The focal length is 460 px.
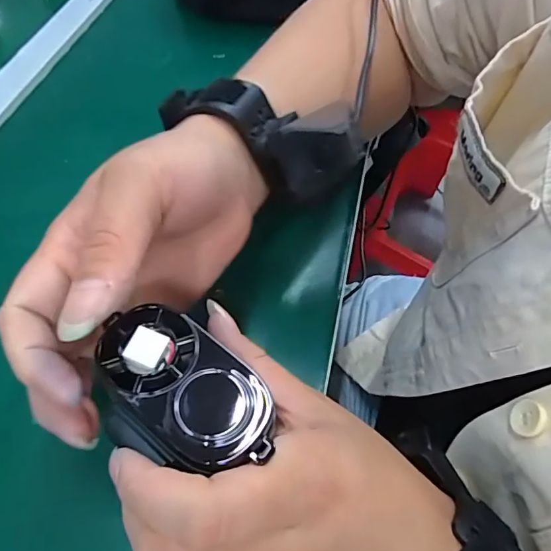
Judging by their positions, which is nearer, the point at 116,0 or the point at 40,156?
the point at 40,156

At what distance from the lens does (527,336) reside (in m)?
0.204

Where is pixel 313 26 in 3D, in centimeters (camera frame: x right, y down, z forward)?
(2.0, -15.1, 29.9)

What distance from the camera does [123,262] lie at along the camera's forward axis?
5.63 inches

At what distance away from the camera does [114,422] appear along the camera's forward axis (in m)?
0.151

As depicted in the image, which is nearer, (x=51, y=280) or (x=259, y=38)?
(x=51, y=280)

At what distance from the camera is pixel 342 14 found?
301 millimetres

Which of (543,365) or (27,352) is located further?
(543,365)

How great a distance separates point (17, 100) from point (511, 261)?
0.399m

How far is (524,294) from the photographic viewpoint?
20.4cm

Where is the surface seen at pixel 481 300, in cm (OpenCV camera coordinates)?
(9.1, 1.3, 22.3)

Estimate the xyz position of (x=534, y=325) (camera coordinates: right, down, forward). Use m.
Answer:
(0.103, 0.022, 0.201)

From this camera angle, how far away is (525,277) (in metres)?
0.203

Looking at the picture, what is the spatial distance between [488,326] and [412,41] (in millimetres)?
185

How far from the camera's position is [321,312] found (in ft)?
0.918

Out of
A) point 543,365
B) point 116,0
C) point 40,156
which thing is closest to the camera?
point 543,365

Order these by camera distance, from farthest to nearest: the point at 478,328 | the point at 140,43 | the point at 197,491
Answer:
the point at 140,43, the point at 478,328, the point at 197,491

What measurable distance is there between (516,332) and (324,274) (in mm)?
109

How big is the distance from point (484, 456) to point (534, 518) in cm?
3.9

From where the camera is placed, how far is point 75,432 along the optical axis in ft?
0.512

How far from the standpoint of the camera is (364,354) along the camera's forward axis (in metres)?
0.446

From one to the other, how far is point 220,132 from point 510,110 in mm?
146

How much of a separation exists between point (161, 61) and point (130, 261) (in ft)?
1.135
